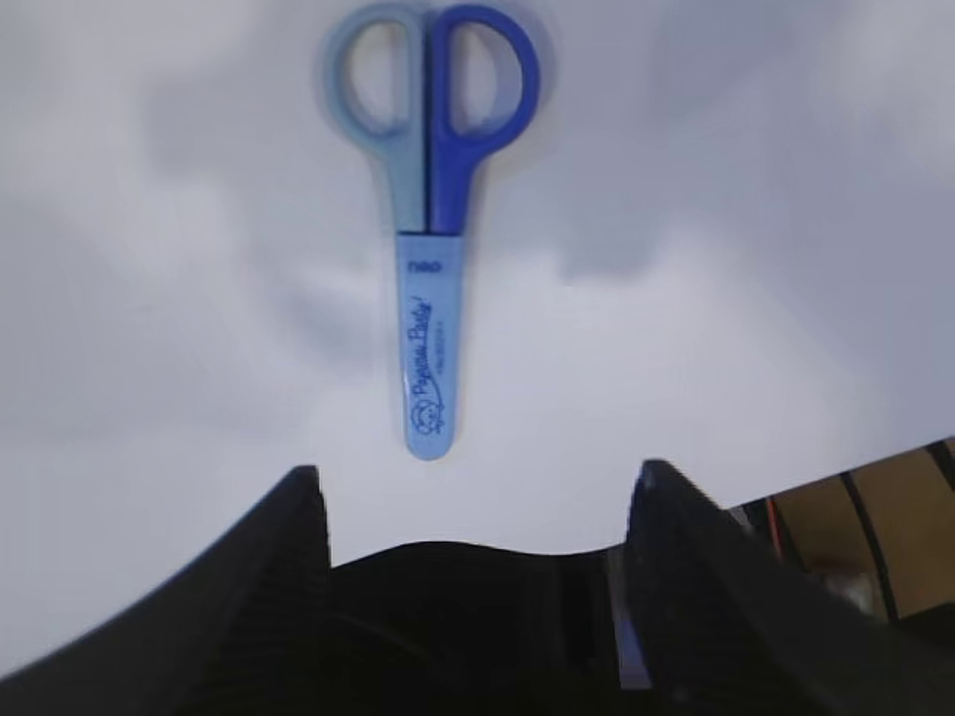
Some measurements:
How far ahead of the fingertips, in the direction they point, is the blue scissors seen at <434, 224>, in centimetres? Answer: 8.3
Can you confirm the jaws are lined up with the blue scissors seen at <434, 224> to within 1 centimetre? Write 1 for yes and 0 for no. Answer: 0
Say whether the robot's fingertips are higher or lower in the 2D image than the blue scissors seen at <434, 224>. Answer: lower
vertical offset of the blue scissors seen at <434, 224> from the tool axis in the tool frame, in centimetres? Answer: 2.0 up
